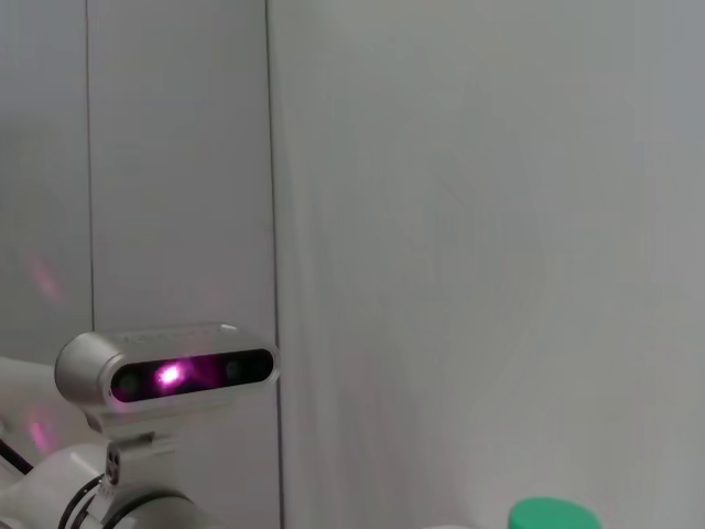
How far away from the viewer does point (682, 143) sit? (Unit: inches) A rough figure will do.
That's 20 inches.
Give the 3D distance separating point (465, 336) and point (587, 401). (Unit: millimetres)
Roughly 158 millimetres.
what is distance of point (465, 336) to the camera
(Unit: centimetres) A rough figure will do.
Somewhere near 72 centimetres.
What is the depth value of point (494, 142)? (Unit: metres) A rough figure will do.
Roughly 0.66 metres.
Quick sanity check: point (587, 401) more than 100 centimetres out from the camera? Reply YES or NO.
NO
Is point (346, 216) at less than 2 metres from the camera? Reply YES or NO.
YES
